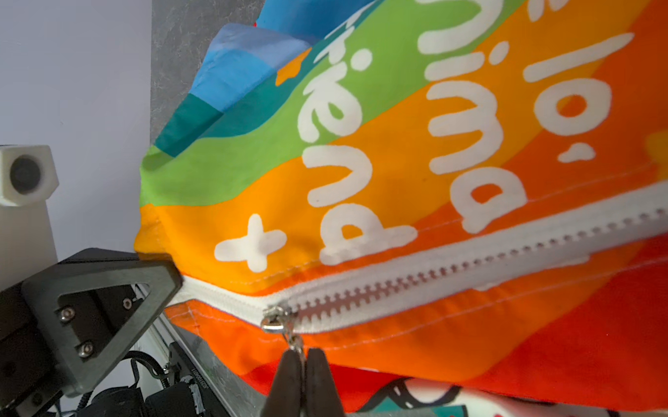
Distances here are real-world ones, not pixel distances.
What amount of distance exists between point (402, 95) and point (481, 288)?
7.3 cm

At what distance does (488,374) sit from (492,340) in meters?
0.013

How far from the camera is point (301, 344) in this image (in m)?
0.126

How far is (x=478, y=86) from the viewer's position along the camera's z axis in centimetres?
12.2

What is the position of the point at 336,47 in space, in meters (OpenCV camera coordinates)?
(0.001, -0.067, 0.143)

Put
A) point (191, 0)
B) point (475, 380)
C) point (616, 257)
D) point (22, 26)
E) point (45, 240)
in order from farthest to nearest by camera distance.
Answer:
point (22, 26) → point (191, 0) → point (45, 240) → point (475, 380) → point (616, 257)

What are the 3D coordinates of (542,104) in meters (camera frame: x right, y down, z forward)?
(0.069, -0.033, 0.116)

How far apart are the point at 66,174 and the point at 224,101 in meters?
0.525

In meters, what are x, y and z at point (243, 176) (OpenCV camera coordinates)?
(-0.042, -0.014, 0.148)

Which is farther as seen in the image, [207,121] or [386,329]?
[207,121]

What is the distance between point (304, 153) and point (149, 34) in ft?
1.938

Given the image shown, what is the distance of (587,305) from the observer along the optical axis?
4.64 inches

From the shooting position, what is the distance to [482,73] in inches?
4.79

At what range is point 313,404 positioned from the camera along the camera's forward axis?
0.244 ft

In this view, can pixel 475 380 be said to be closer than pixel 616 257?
No

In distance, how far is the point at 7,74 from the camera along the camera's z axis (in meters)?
0.437

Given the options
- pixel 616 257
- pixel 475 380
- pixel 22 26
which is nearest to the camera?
pixel 616 257

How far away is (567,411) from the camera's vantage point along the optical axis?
14.5cm

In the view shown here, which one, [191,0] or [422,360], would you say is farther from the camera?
[191,0]

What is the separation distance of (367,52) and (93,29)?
59.5 cm

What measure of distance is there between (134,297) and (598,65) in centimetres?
22.2

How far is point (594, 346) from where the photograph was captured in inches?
4.67

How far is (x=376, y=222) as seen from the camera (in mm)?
134
